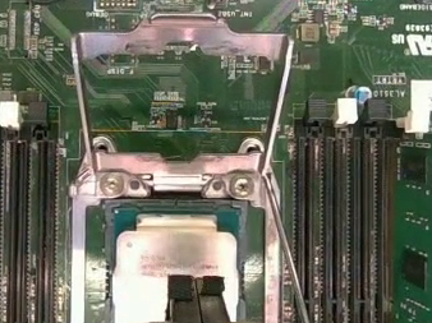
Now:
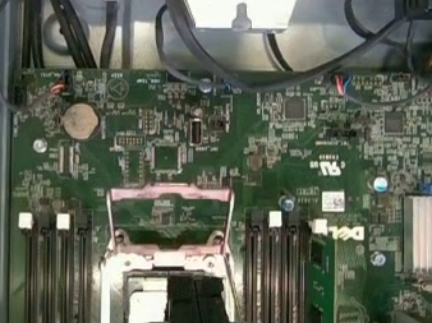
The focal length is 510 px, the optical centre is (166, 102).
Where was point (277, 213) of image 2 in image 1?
[351, 101]
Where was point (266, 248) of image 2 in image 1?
[328, 161]
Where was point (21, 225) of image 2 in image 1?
out of view
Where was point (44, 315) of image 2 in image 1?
out of view
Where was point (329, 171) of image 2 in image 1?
[421, 49]
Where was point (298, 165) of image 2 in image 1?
[374, 39]
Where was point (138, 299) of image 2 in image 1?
[130, 242]
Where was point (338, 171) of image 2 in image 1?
out of view
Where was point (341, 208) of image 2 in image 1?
out of view
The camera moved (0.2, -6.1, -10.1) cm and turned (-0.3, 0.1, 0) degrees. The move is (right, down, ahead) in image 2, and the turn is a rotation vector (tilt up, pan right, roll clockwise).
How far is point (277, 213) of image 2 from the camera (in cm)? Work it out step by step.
In image 1: (351, 101)
Lens distortion: small
With the camera's turn undone = (351, 101) rotated by (0.3, -0.1, 0) degrees = (350, 98)
Disparity in y = 98 - 213 = -115 px
Pixels from centre = 98 - 102 = -4 px
Depth = (focal length * move down - pixels from centre * move ahead) / disparity = (510 * (-6.1) - (-4) * (-10.1)) / (-115) = (-3111 - 40.4) / (-115) = -3151.4 / (-115) = 27.4 cm
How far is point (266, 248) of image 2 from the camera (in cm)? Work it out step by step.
In image 1: (328, 161)
Lens distortion: small
With the camera's turn undone = (328, 161) rotated by (0.3, -0.1, 0) degrees = (327, 158)
Disparity in y = 158 - 248 = -90 px
Pixels from centre = 158 - 102 = 56 px
Depth = (focal length * move down - pixels from centre * move ahead) / disparity = (510 * (-6.1) - 56 * (-10.1)) / (-90) = (-3111 - (-565.6)) / (-90) = -2545.4 / (-90) = 28.3 cm
